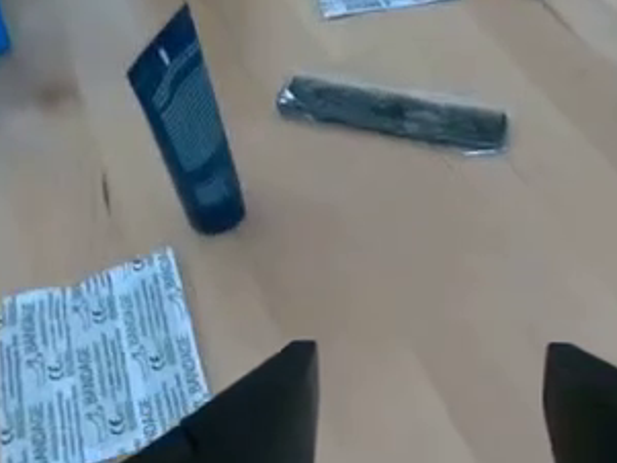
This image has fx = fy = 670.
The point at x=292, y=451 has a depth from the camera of 8.4 centimetres.
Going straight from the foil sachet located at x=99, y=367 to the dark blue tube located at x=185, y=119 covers 11.1 centimetres.
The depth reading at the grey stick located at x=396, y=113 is 36.5 centimetres.
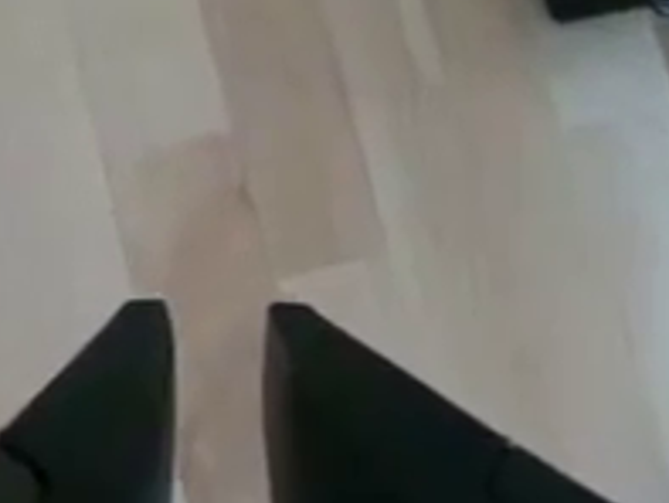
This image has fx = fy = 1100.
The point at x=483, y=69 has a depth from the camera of 41.5 centimetres.
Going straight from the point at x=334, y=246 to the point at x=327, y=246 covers 0.3 centimetres.
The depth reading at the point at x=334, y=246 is 36.3 centimetres.
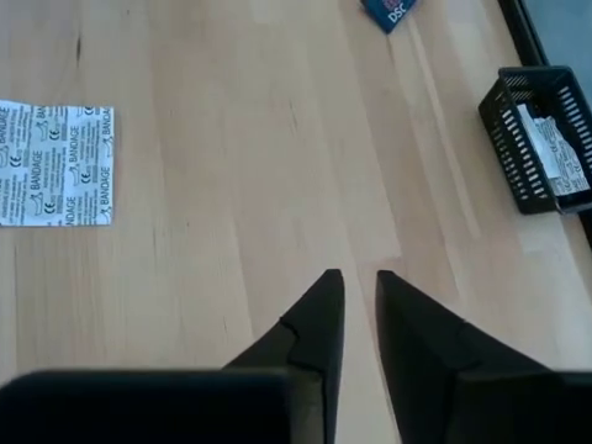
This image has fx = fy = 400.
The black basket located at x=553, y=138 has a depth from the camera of 41.3 centimetres.
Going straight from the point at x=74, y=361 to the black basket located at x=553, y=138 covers 47.8 centimetres.
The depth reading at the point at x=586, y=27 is 208.3 centimetres.
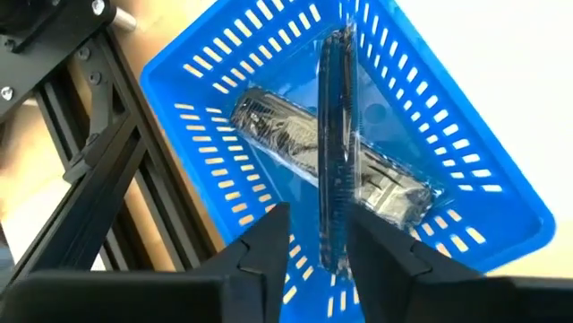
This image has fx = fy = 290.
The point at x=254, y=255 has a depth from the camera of 6.5 centimetres.
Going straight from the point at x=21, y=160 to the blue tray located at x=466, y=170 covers 33.7 centimetres.
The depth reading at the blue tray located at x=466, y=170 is 12.6 centimetres.
